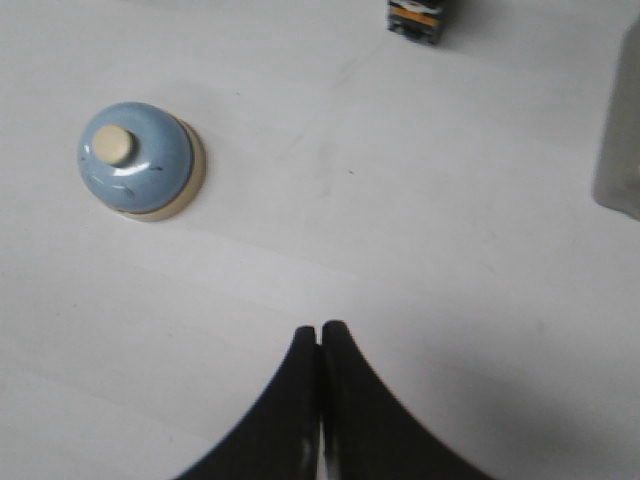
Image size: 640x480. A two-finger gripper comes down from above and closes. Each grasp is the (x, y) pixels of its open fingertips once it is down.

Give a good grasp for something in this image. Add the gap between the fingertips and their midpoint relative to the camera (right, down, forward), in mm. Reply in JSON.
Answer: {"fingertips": [[100, 225], [190, 105]], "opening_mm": 82, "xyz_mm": [-94, -35, 273]}

